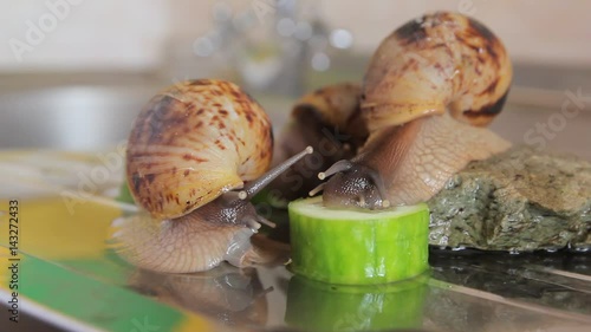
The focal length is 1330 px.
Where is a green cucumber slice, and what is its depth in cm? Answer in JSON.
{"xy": [358, 242], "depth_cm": 42.5}
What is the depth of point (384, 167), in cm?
47.0
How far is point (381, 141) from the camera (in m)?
0.485
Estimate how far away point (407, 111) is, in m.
0.486
